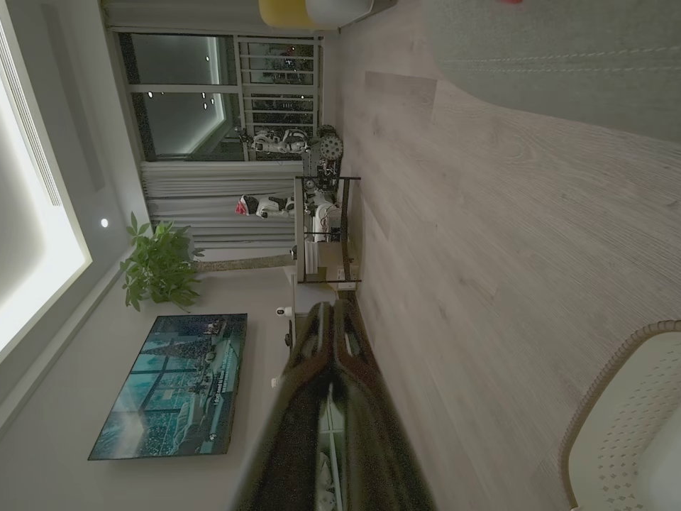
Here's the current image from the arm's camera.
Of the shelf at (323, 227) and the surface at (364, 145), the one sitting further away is the shelf at (323, 227).
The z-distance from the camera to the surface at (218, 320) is 9.3 ft.
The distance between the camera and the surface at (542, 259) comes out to 2.3 ft.
